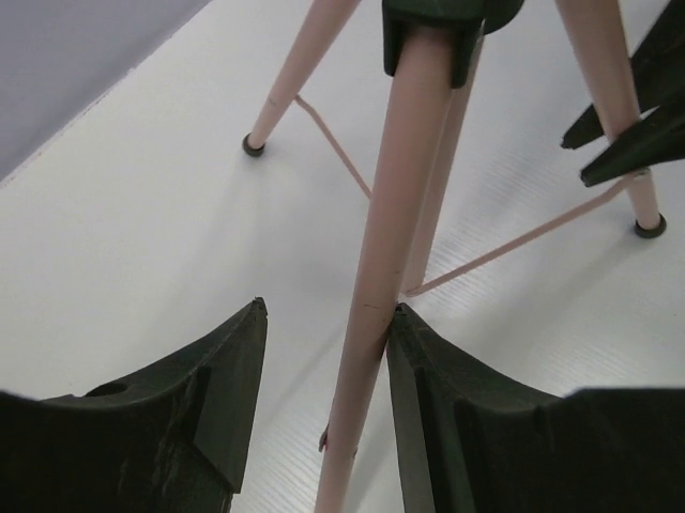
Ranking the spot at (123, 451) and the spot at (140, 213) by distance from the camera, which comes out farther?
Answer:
The spot at (140, 213).
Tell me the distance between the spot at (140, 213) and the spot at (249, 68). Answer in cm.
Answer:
About 18.4 cm.
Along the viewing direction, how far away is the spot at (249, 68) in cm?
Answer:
About 42.7 cm.
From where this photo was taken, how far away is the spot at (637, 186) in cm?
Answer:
About 25.2 cm.
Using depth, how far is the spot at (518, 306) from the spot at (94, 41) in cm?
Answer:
About 46.0 cm.
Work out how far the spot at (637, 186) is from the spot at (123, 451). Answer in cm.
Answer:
About 29.5 cm.
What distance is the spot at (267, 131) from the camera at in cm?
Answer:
About 34.0 cm.
